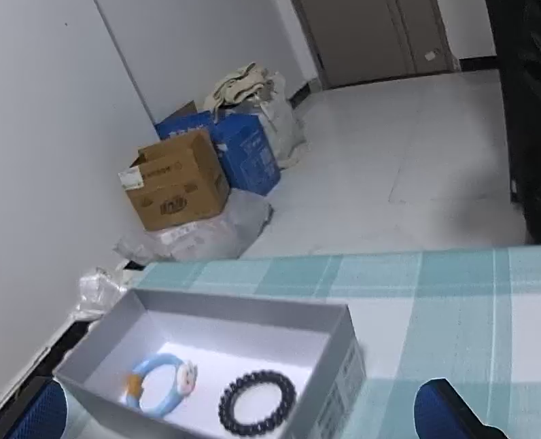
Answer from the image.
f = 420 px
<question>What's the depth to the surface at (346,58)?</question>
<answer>244.5 centimetres</answer>
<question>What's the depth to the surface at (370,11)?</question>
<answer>219.8 centimetres</answer>
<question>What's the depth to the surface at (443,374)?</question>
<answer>22.8 centimetres</answer>
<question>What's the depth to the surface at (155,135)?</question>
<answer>143.5 centimetres</answer>
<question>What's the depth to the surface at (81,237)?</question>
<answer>115.3 centimetres</answer>
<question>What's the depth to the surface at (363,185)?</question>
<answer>138.7 centimetres</answer>
